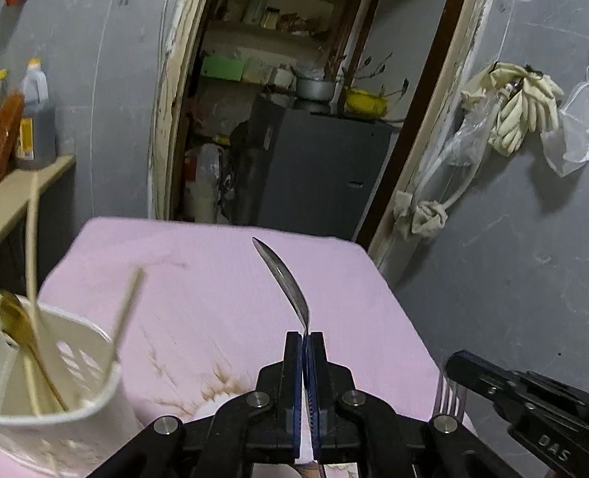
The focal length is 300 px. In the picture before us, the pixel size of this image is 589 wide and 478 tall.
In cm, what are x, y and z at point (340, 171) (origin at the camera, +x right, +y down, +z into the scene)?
(18.6, -28.0, 118.8)

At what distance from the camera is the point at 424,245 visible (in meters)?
0.935

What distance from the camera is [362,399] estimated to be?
0.239 feet

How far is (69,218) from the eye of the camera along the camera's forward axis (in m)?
0.624

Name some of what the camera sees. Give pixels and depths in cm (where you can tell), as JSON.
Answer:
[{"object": "fork", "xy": [449, 394], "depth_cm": 16.0}, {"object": "gold spoon", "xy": [16, 319]}, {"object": "pink-covered table", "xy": [221, 276], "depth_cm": 34.8}, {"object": "white utensil holder", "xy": [83, 415], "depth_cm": 8.2}, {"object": "steel spoon", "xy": [286, 281], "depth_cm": 14.8}]

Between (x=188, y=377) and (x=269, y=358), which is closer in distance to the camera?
(x=188, y=377)

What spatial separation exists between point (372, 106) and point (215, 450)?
131.7cm

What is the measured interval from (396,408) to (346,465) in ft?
0.299

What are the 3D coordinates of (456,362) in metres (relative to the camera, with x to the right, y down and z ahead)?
(0.103, 0.077, 0.154)

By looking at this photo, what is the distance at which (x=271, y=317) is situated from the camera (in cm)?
32.1

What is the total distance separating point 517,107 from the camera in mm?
518

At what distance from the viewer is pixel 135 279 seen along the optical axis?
0.944ft

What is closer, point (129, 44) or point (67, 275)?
point (67, 275)

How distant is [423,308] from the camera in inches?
35.52

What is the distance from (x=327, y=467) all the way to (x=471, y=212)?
0.793 meters

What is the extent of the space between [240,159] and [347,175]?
2.043 feet

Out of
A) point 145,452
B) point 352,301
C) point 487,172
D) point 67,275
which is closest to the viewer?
point 145,452

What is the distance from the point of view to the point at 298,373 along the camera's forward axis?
9.0 centimetres
